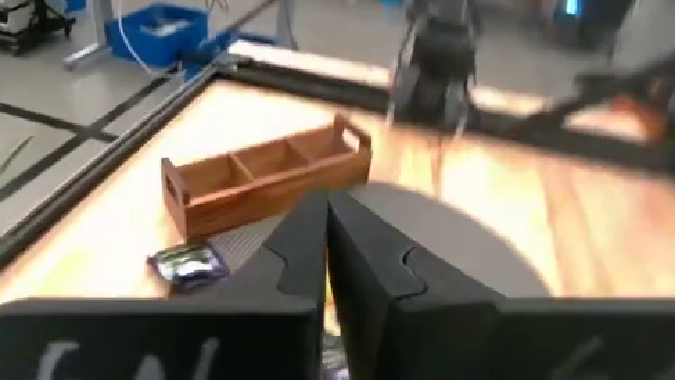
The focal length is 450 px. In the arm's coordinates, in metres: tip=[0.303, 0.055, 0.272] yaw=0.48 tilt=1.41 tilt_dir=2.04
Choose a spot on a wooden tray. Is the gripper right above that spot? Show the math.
Wooden tray: at (216, 179)
Spot straight below the gripper: below the picture
Error right in the picture ≈ -0.079 m
Error up in the picture ≈ 0.349 m
Picture right, in the arm's axes = (cos(yaw), sin(yaw)) = (cos(0.48), sin(0.48)) = (0.887, 0.462)
Picture up, in the arm's axes = (-sin(yaw), cos(yaw)) = (-0.462, 0.887)
Move = error right × picture right + error up × picture up = -0.079 × (0.887, 0.462) + 0.349 × (-0.462, 0.887) = (-0.231, 0.273) m
Target = tip + move = (0.303, 0.055) + (-0.231, 0.273) = (0.072, 0.328) m
Distance to move = √((-0.231)² + 0.273²) = 0.358 m
Lined up (within 0.02 m)? 0.358 ≥ 0.02, so no
